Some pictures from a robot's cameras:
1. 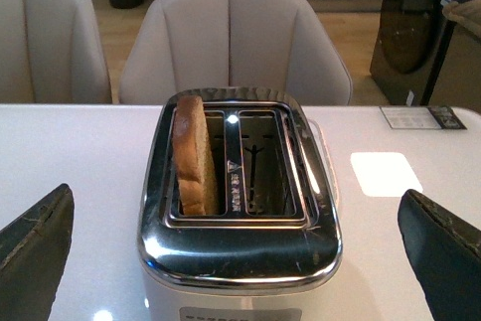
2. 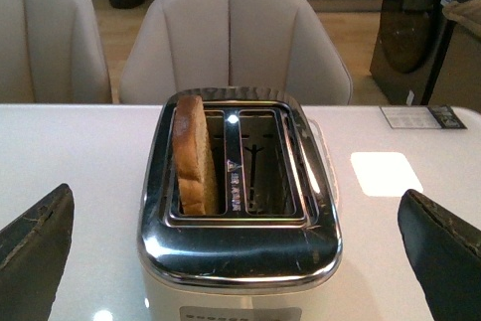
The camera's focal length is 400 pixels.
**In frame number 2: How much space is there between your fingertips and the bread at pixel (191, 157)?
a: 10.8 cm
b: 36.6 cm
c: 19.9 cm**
c: 19.9 cm

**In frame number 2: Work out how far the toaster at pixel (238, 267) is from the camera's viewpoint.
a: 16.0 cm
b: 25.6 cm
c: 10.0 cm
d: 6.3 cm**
b: 25.6 cm

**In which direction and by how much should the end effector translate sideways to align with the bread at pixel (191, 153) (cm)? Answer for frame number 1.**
Left by 1.7 cm.

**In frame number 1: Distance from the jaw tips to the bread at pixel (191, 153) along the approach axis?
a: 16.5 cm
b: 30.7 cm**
a: 16.5 cm

